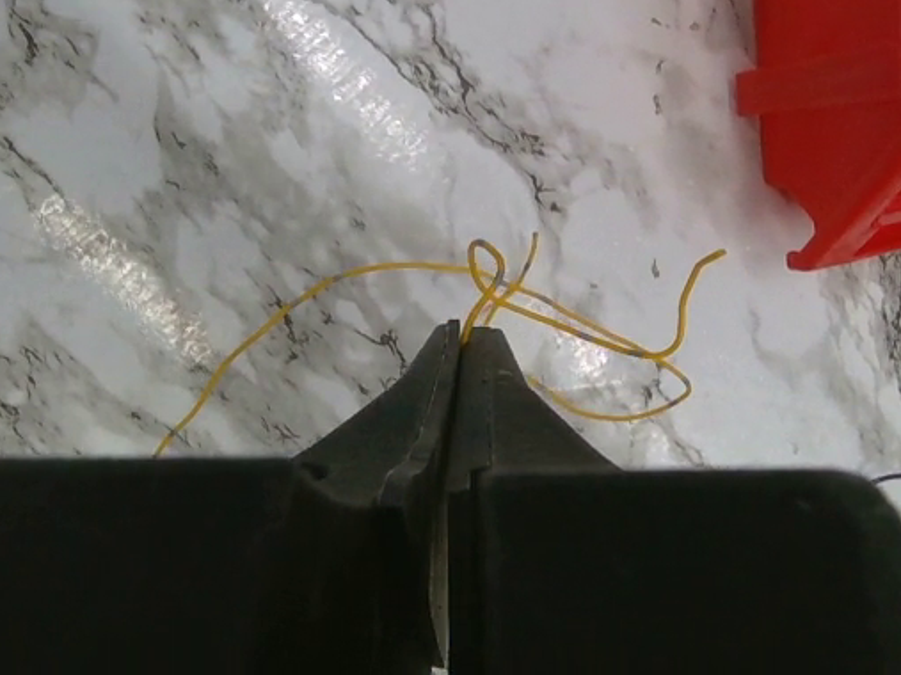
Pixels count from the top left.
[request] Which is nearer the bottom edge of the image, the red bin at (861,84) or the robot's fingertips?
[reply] The robot's fingertips.
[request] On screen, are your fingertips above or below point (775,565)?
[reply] Above.
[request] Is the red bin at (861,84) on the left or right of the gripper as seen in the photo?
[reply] Right.
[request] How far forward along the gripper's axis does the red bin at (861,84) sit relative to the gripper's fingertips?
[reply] About 64 mm.
